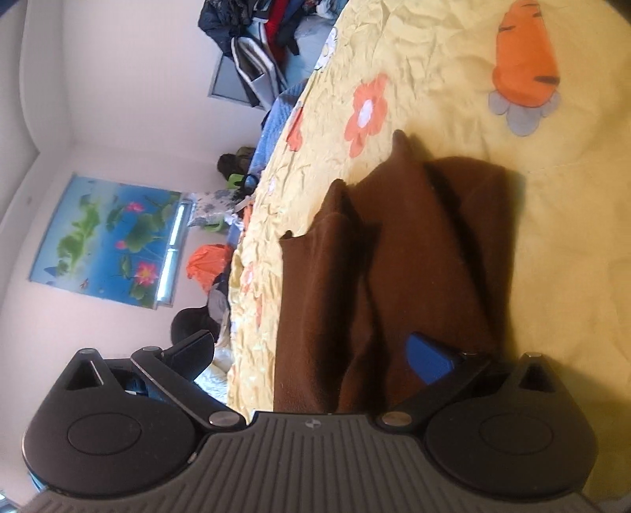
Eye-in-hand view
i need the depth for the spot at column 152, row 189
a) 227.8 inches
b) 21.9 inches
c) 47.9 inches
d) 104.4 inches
d
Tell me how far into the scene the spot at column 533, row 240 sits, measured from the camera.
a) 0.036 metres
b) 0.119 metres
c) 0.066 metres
b
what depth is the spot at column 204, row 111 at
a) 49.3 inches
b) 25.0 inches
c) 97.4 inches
c
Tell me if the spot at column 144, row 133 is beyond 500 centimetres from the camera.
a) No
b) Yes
a
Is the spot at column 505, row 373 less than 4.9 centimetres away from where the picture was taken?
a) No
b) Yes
a
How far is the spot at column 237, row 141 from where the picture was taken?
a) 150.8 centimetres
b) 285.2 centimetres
b
